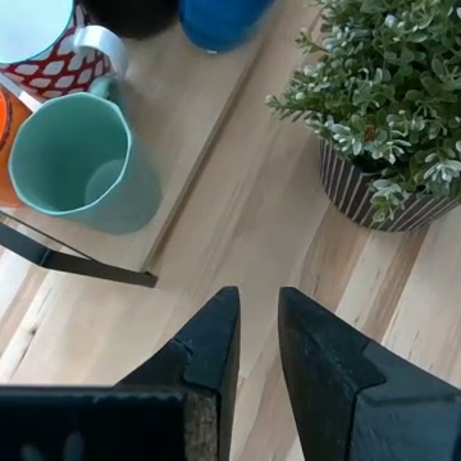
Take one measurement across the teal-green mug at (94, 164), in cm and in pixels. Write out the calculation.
Actual size ~ 8.5 cm
Endpoints: (20, 198), (138, 144)
Apparent size = sqrt((138 - 20)**2 + (198 - 144)**2) = 130 px
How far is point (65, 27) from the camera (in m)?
0.29
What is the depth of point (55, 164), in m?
0.32
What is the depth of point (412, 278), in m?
0.36
